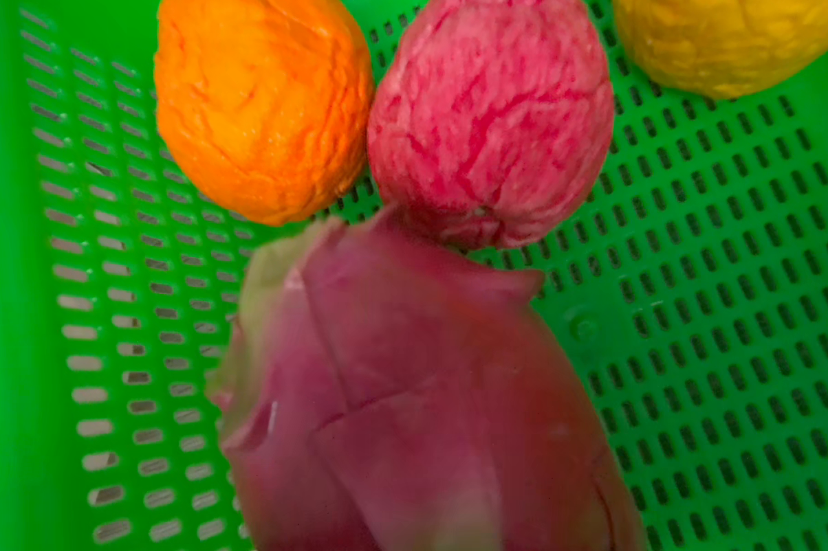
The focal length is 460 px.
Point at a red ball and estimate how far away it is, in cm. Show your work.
Position in the image: (492, 99)
Opposite edges: (395, 57), (605, 156)
Span in the image = sqrt((605 - 395)^2 + (156 - 57)^2) = 232 px
Real span: about 6.1 cm
Depth = focal length * real span / span in the image = 460 * 6.1 / 232 = 12.1 cm
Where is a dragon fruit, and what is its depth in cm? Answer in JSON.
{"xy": [412, 450], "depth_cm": 7.3}
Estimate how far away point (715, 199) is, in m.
0.150
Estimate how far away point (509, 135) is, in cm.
11.4
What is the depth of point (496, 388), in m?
0.079
